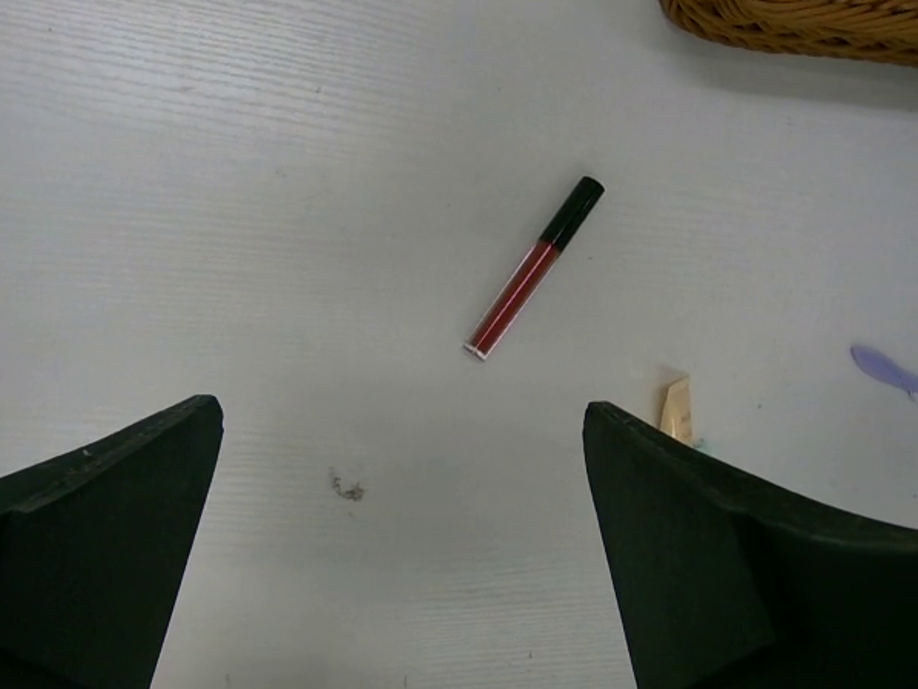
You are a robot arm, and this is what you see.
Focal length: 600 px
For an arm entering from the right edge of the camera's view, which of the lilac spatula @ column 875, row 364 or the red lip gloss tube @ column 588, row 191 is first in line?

the lilac spatula

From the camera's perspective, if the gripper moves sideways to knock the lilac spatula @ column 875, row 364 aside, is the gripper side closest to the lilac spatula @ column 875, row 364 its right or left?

right

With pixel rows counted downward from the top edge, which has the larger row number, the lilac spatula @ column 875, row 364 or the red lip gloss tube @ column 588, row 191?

the lilac spatula

